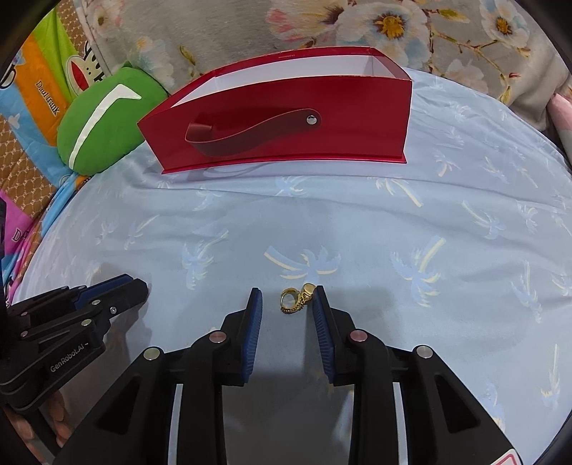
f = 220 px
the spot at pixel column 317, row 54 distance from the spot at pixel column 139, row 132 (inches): 18
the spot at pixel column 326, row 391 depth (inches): 4
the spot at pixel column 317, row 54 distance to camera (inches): 11
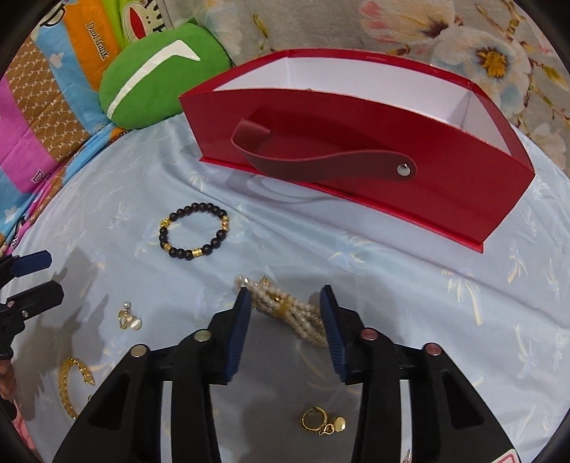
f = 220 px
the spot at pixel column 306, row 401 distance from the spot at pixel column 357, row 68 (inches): 16
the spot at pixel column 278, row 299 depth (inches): 5
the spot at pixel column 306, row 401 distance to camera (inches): 4
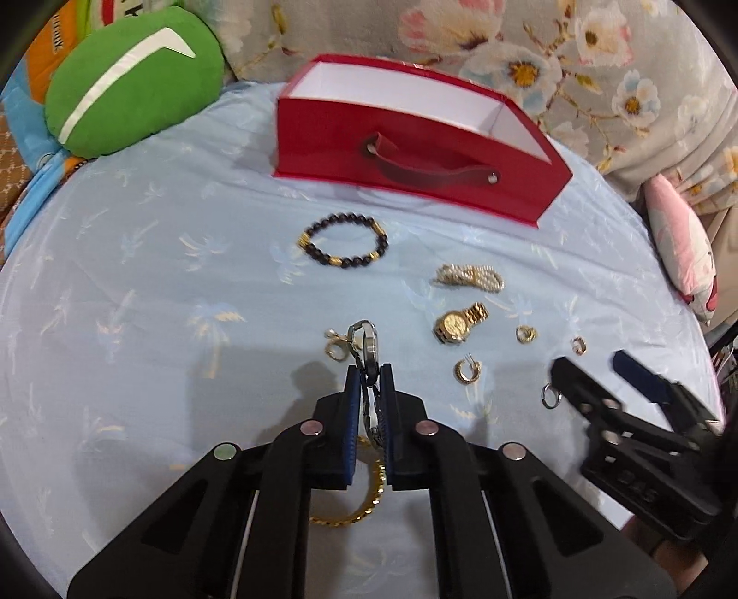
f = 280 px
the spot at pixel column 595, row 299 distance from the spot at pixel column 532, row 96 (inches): 18
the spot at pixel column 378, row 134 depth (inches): 9
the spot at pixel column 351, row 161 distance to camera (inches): 10
